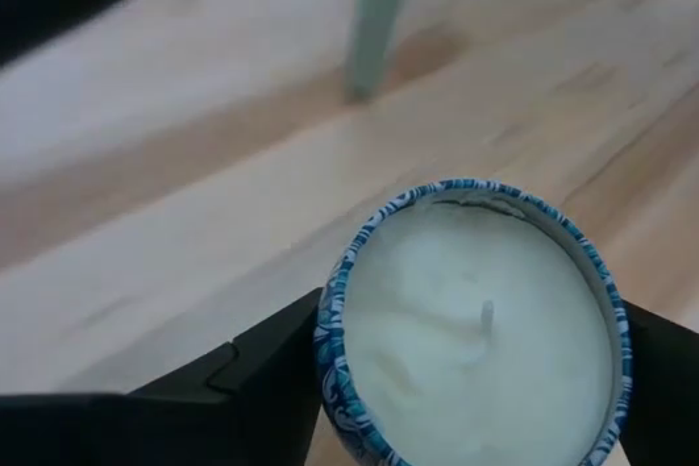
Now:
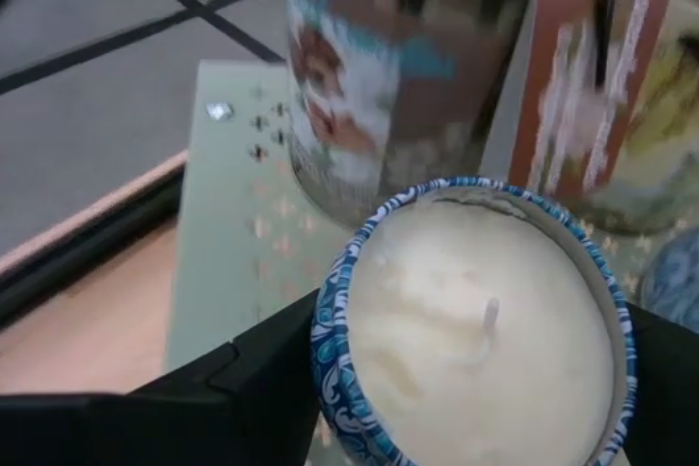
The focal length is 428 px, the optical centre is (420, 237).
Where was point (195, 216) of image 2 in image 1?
out of view
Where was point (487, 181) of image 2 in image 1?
moved
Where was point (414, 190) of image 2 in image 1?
moved
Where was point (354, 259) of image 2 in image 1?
moved
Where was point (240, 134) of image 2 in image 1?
out of view
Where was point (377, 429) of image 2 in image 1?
moved
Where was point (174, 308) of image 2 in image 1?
out of view
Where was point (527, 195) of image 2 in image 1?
moved
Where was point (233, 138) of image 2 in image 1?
out of view
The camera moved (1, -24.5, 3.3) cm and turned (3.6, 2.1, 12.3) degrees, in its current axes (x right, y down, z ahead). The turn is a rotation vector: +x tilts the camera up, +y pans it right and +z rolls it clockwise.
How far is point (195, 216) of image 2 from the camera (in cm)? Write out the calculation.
Match in image 1: out of view, so can't triangulate
Estimated depth ≈ 14.1 cm
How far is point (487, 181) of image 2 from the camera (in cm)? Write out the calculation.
Match in image 1: it moved, so can't triangulate
Estimated depth ≈ 9.9 cm
